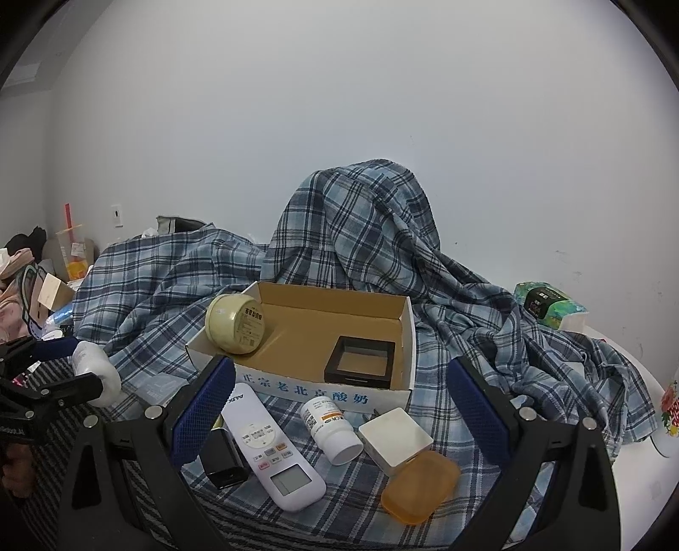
**Quick one: depth of the remote located at (272, 445) in centimeters?**
~18 cm

**Quick one: depth of the black block located at (223, 460) in centimeters?**
~15 cm

**Quick one: depth of the box located at (340, 392) in centimeters?**
~22 cm

**Quick one: depth of the orange case located at (420, 488) in centimeters?**
~14 cm

**Quick one: depth of the white adapter located at (396, 437) in centimeters?**
~18 cm

**Quick one: depth of the pill bottle located at (331, 428) in centimeters?**
~18 cm

**What's the distance from my viewpoint to the point at (195, 422) in centimeters?**
~7 cm

